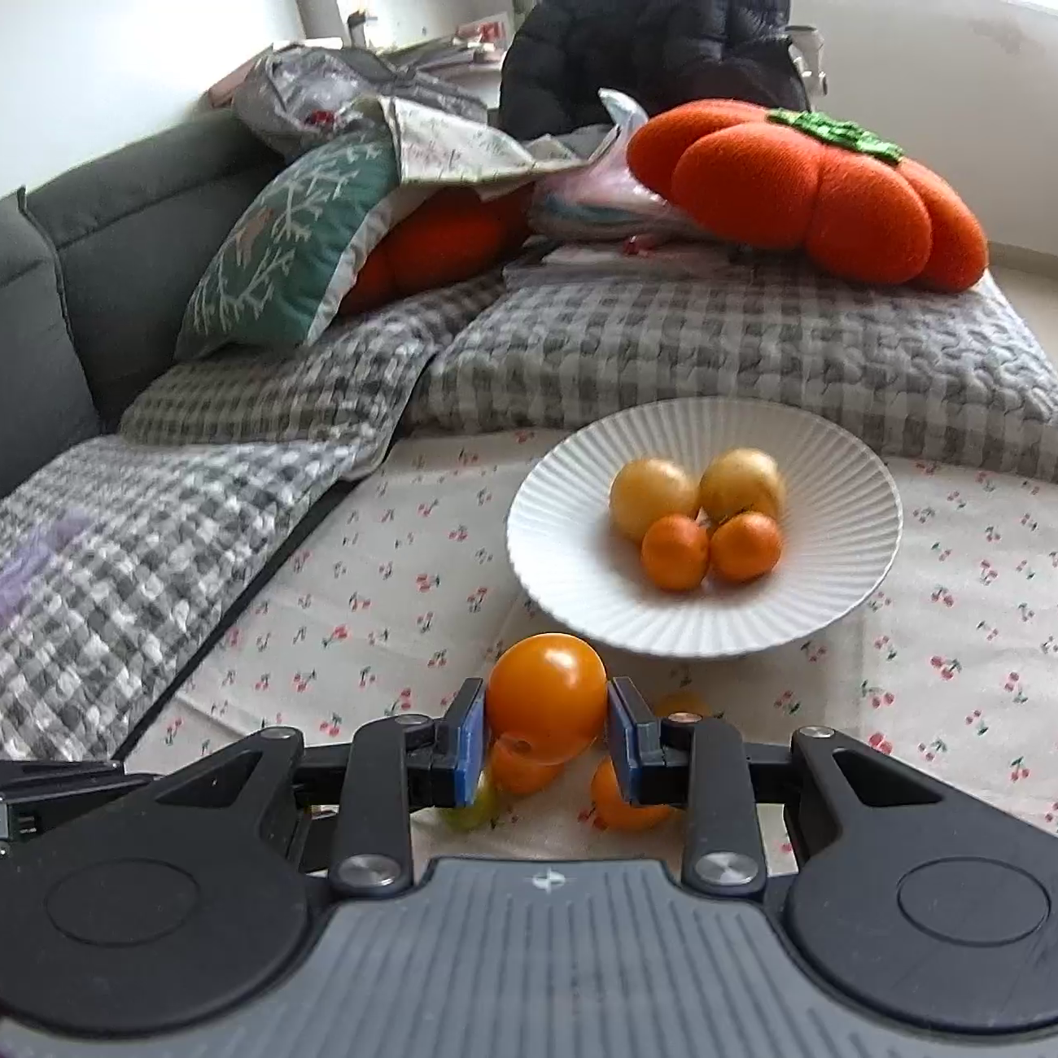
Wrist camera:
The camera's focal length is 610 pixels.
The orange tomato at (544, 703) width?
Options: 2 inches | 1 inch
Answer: 1 inch
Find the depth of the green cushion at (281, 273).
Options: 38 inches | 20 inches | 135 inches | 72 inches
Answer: 20 inches
